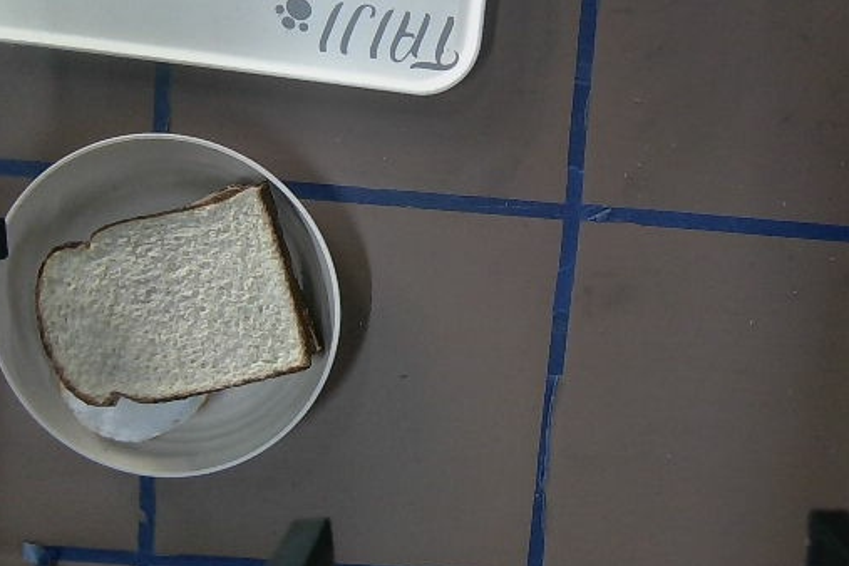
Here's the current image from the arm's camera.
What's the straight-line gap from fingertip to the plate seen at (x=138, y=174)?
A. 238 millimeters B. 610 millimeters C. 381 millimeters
C.
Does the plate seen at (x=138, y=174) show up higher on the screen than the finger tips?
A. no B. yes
B.
